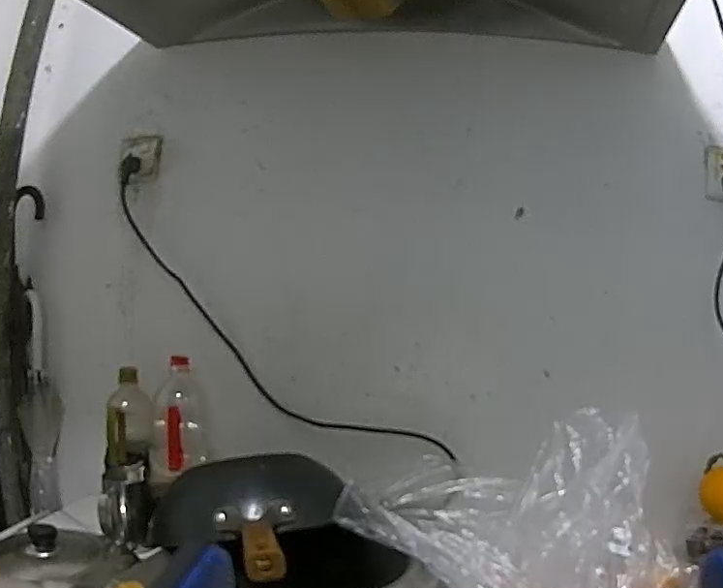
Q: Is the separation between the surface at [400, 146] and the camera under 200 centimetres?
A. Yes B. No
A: A. Yes
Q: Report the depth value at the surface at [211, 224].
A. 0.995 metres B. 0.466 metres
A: A. 0.995 metres
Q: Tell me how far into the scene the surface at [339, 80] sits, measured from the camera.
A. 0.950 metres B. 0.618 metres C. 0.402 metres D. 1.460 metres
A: A. 0.950 metres
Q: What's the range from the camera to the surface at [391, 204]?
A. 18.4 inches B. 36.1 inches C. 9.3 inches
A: B. 36.1 inches
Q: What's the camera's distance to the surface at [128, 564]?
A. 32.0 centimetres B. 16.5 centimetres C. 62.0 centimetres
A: C. 62.0 centimetres
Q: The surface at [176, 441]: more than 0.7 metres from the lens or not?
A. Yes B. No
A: A. Yes
